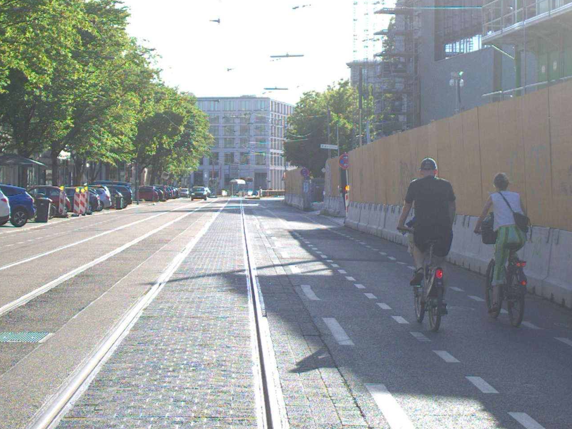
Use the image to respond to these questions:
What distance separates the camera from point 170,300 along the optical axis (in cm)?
1956

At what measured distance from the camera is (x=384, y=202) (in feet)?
170

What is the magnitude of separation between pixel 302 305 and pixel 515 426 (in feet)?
30.6

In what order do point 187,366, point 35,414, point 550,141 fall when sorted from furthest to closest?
point 550,141
point 187,366
point 35,414

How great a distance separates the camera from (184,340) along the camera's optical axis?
14.7 metres

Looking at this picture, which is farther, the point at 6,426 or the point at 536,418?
the point at 536,418

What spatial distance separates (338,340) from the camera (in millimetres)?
15129

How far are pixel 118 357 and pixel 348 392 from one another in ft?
10.5

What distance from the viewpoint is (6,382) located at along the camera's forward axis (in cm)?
1159

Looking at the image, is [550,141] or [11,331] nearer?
[11,331]

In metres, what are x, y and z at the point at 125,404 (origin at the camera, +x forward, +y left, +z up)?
(10.52, 1.10, -1.30)

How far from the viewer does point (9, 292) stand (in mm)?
20874

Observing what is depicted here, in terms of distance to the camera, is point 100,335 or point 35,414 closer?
point 35,414

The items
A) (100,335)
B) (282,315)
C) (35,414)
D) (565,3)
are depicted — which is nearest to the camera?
(35,414)

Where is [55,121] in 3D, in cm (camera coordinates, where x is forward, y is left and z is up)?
(7381, 1114, 446)

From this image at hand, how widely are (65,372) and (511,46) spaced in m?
41.5

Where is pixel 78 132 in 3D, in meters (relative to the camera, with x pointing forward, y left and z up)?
(74.36, 10.10, 3.97)

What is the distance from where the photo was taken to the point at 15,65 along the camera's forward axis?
167 feet

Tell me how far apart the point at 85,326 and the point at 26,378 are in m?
4.35

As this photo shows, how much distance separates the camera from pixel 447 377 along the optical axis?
1246 cm

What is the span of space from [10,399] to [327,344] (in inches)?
192

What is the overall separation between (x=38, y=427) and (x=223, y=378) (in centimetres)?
271

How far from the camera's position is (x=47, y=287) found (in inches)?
863
